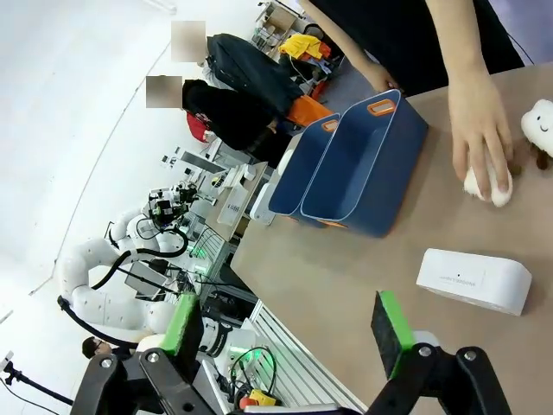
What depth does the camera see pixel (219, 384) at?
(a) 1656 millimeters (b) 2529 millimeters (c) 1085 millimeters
c
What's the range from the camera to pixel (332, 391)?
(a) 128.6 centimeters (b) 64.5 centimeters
b
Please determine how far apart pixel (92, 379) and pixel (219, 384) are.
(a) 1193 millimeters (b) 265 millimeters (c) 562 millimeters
a
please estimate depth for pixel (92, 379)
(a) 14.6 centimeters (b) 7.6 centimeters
b
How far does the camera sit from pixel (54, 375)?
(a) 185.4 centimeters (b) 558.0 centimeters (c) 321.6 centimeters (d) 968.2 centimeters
c
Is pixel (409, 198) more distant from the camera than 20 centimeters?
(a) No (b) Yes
b
